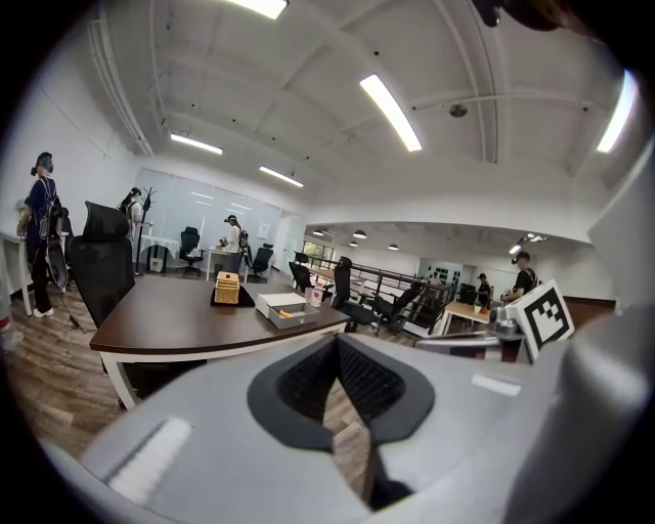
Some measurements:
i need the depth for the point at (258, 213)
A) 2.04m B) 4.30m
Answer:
B
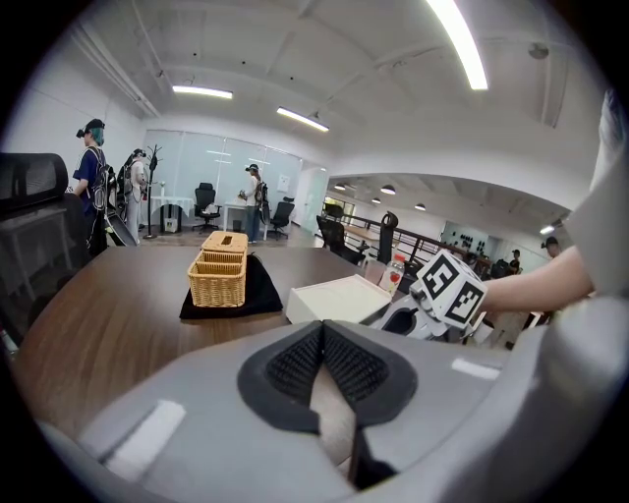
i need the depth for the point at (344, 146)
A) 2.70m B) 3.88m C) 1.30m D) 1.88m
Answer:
B
